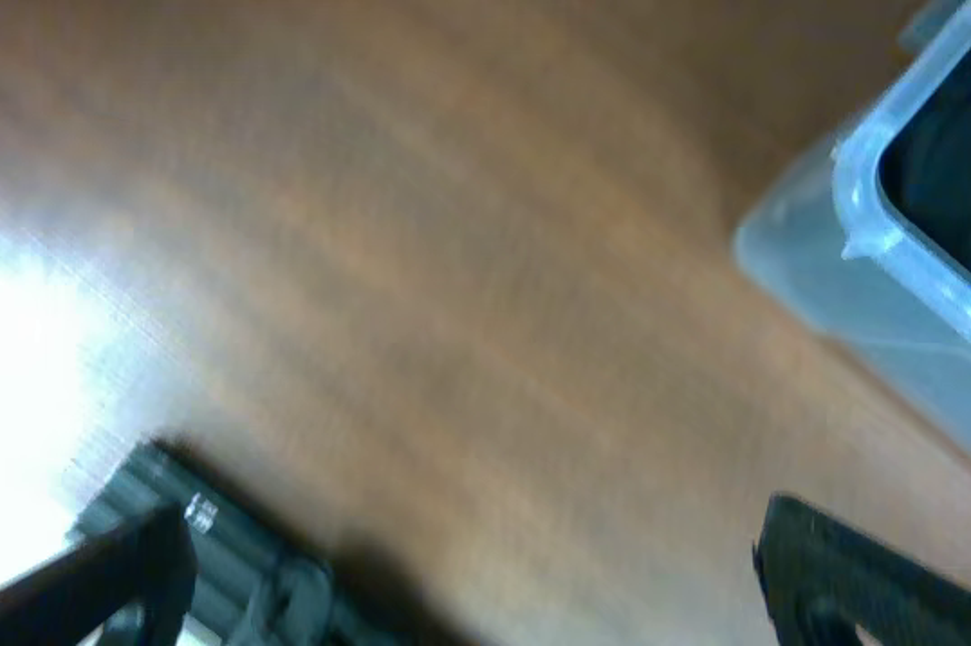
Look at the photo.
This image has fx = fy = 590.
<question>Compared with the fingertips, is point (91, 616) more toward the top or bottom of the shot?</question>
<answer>bottom</answer>
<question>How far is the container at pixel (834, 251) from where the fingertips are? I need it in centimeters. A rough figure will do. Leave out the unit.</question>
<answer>22</answer>
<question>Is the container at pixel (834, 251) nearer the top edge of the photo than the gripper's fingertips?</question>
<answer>yes</answer>
